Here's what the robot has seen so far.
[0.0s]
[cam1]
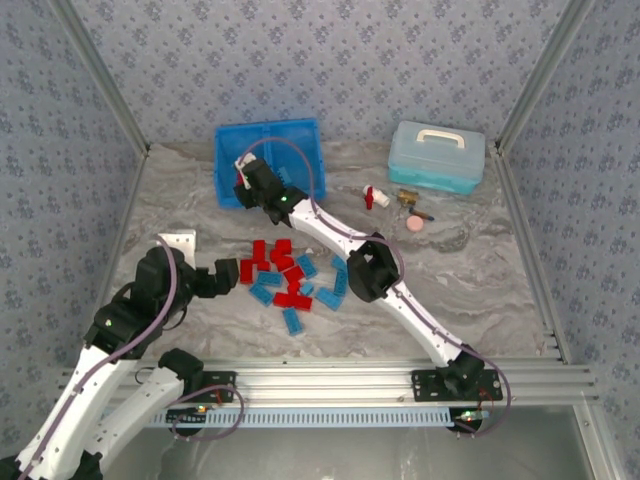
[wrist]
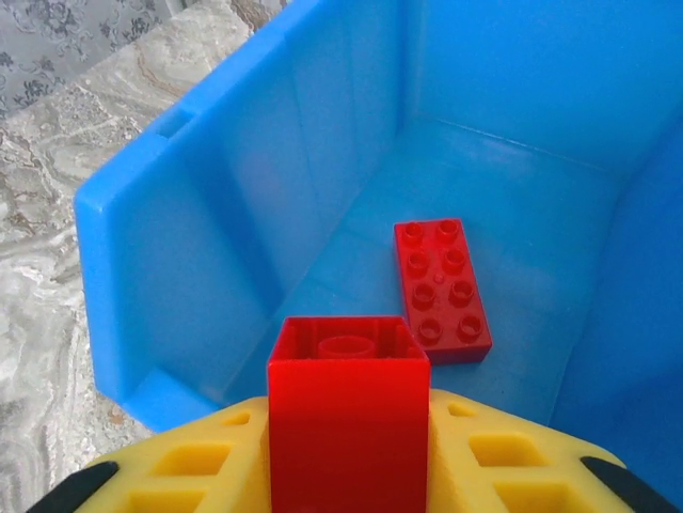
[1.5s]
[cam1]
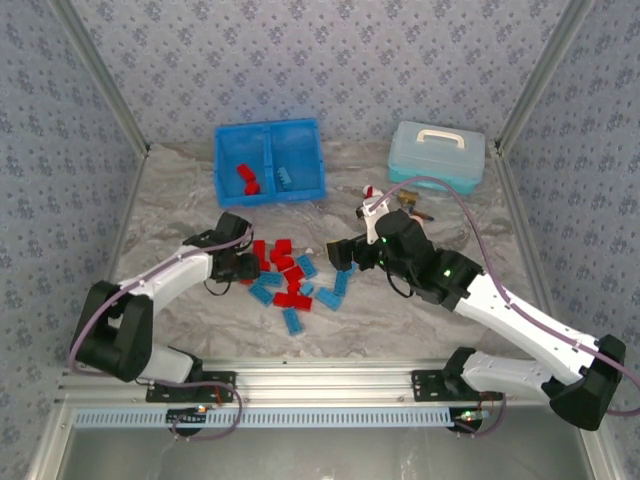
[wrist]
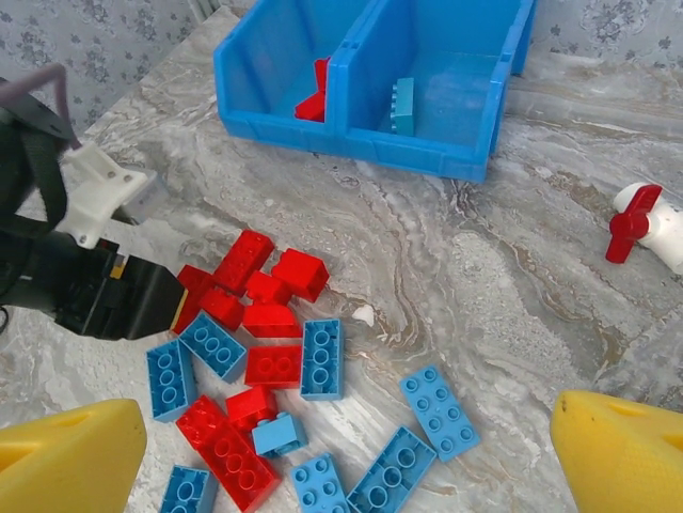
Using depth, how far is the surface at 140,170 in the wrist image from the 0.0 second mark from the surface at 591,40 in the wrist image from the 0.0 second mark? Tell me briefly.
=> ~197mm
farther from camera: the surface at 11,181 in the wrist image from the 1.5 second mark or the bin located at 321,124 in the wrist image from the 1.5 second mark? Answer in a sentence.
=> The bin located at 321,124 in the wrist image from the 1.5 second mark lies farther out.
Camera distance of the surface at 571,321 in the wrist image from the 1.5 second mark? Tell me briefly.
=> Roughly 340mm from the viewpoint.
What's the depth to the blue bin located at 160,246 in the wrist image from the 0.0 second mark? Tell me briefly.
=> 111mm or so.
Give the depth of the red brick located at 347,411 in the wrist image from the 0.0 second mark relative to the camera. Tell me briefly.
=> 77mm from the camera.
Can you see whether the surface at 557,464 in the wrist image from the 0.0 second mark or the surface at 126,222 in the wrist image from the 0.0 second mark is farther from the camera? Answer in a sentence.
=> The surface at 126,222 in the wrist image from the 0.0 second mark, it's more distant.
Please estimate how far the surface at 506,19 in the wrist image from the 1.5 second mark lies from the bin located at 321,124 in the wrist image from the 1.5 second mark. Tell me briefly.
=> Approximately 255mm.
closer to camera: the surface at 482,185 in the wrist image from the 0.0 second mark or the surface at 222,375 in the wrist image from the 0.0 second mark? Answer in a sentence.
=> That would be the surface at 222,375 in the wrist image from the 0.0 second mark.
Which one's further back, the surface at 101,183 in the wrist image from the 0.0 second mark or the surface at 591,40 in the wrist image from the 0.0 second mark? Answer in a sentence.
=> That's the surface at 591,40 in the wrist image from the 0.0 second mark.
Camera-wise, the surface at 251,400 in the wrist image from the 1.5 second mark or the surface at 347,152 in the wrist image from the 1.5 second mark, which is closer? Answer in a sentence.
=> The surface at 251,400 in the wrist image from the 1.5 second mark is closer to the camera.
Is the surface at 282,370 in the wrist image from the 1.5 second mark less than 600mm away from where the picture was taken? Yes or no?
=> yes
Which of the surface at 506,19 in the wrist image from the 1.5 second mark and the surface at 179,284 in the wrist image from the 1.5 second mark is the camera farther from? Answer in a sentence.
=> The farther one is the surface at 506,19 in the wrist image from the 1.5 second mark.
